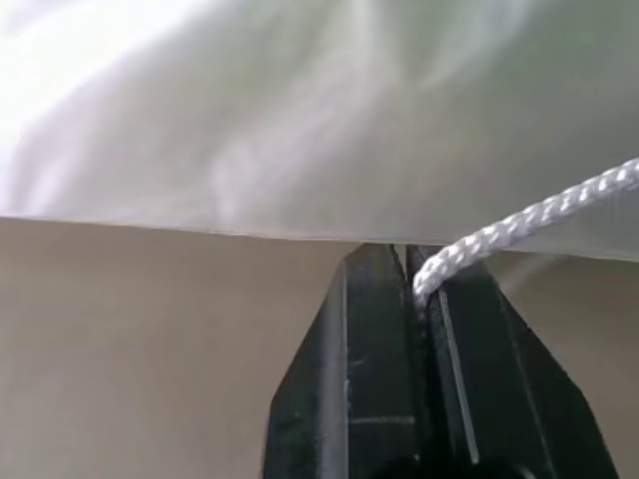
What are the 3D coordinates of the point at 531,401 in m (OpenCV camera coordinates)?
(0.020, 0.015, 0.062)

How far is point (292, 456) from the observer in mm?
62

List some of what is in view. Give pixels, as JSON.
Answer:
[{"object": "white cord", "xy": [609, 181]}]

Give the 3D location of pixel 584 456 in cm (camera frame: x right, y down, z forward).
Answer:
(2.4, 2.0, 5.9)

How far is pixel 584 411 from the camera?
0.066 metres

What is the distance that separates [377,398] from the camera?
62 millimetres

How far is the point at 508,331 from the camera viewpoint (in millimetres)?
70

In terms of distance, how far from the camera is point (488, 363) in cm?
6.5

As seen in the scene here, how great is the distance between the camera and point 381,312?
0.072m

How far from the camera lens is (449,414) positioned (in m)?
0.062

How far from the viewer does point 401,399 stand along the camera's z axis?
6.2 centimetres
